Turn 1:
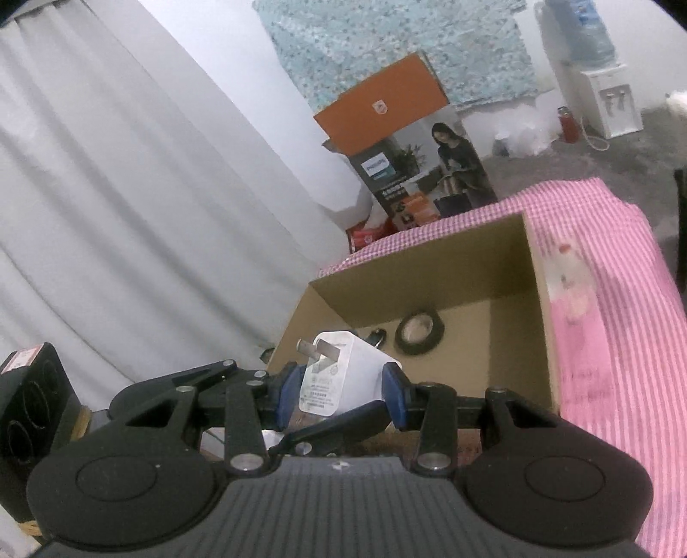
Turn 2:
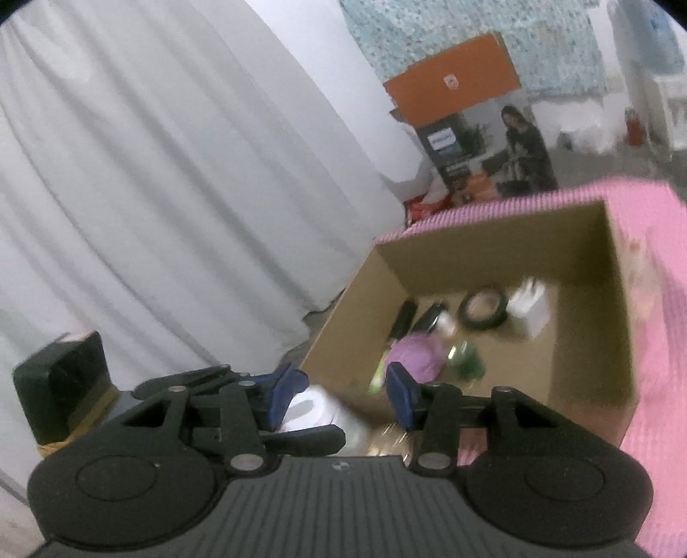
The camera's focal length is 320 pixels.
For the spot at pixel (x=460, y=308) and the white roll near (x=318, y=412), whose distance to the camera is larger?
spot at pixel (x=460, y=308)
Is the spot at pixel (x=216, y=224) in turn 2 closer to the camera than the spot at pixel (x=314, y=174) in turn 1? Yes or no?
Yes
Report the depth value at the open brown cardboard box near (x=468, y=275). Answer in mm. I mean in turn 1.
359
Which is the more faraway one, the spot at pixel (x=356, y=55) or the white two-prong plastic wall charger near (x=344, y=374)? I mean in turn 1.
spot at pixel (x=356, y=55)
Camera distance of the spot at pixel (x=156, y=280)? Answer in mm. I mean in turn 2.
1009
